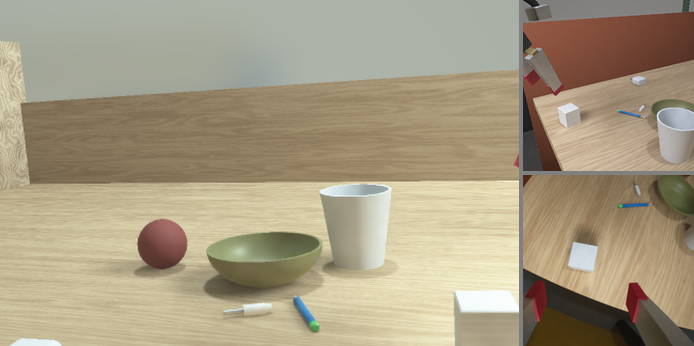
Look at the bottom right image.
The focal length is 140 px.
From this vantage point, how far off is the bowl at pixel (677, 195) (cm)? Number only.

30.8

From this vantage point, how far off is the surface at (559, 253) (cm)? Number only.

24.9

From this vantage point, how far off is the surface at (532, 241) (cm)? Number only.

24.5

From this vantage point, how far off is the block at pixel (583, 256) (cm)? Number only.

21.0

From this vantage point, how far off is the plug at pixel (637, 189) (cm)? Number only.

28.6

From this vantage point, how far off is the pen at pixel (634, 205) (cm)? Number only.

28.0

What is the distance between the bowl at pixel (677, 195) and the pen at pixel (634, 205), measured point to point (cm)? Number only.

14.1

